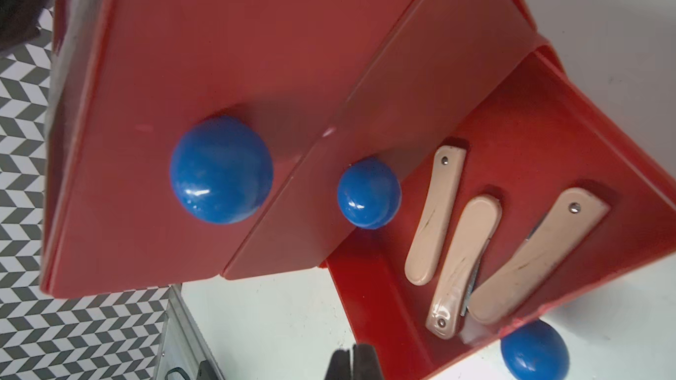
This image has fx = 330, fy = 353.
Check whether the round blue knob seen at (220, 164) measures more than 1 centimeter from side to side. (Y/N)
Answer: Y
